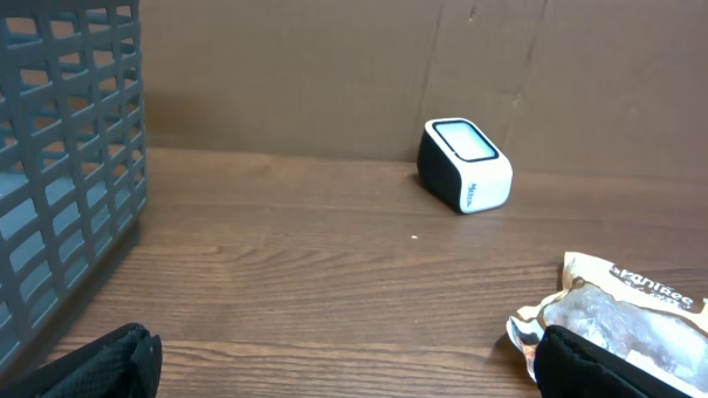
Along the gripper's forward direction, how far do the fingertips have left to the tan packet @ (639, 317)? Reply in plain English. 17.1 cm in the pointing direction.
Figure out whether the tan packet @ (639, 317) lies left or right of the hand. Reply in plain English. For the tan packet @ (639, 317), it's right.
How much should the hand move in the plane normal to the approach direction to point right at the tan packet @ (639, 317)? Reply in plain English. Move the gripper 25.2 cm to the right and 14.3 cm down.
